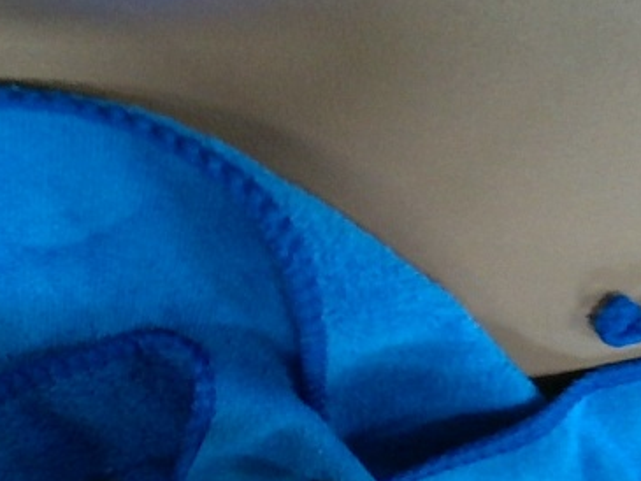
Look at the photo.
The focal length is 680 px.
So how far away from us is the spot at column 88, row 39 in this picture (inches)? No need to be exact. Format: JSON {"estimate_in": 4}
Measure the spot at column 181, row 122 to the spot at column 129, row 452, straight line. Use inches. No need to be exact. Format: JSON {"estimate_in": 3}
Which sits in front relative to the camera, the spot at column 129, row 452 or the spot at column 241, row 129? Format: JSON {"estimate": "spot at column 241, row 129"}
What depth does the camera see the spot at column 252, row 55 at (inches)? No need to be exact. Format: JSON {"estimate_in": 5}
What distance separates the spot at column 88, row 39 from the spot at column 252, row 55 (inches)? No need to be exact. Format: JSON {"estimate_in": 1}
